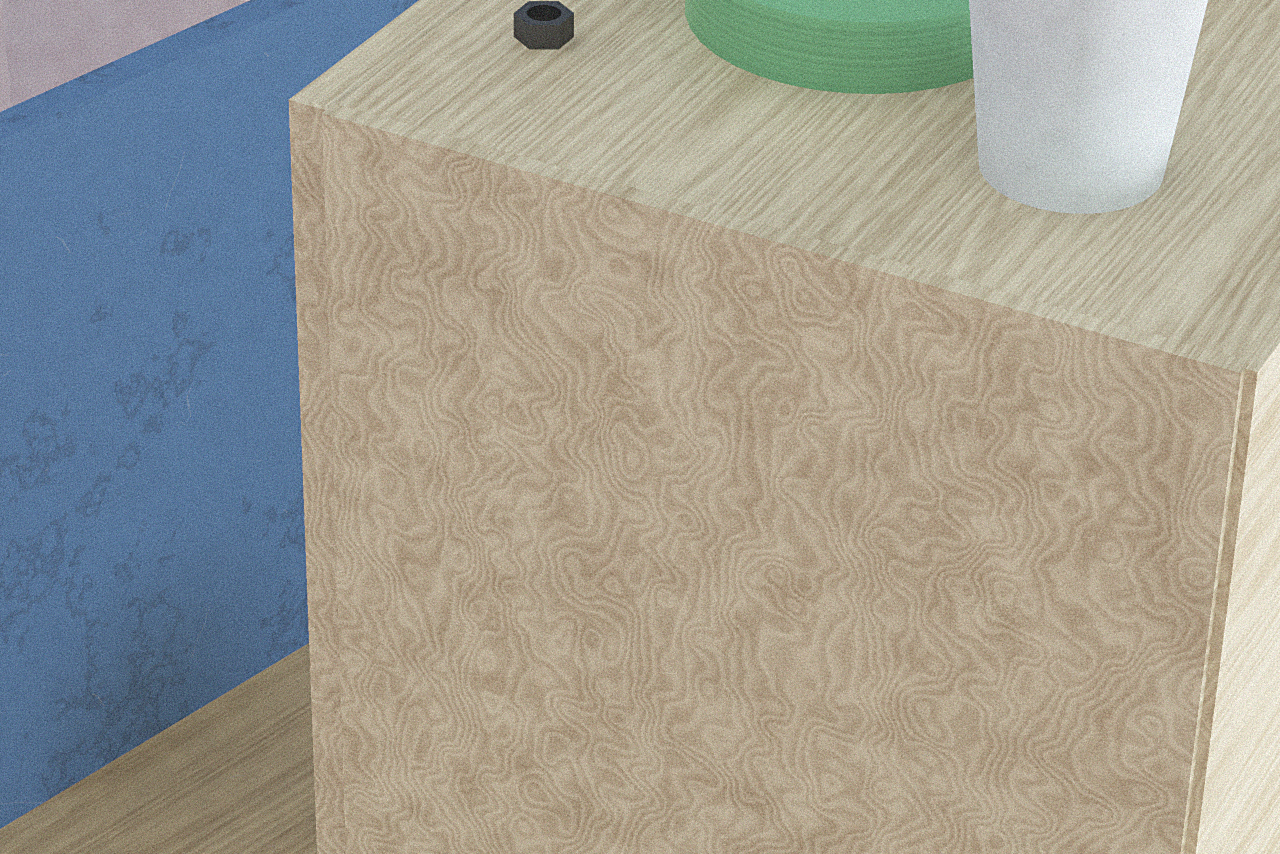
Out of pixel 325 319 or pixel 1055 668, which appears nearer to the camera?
pixel 1055 668

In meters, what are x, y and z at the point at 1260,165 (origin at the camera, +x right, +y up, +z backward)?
(0.180, 0.076, -1.089)

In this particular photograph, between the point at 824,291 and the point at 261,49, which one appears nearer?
the point at 824,291

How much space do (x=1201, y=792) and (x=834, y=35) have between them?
0.810 feet

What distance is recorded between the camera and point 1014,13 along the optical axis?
3.383 feet

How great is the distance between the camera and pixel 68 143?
168.1cm

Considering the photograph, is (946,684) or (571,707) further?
(571,707)

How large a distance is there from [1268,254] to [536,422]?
0.739 feet

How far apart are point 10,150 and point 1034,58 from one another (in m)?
0.731

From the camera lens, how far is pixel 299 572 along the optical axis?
6.332ft

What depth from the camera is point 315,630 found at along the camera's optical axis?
1.220 meters

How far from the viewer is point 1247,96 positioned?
1125 millimetres

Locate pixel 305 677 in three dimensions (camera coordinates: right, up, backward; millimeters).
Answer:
(-173, -129, -1934)

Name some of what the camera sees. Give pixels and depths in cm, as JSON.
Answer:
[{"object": "nut", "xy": [543, 25], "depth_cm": 113.7}]

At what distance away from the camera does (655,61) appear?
3.729 ft

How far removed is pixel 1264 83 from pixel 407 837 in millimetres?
374

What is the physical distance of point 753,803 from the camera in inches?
45.55

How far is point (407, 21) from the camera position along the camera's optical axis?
115.6 centimetres
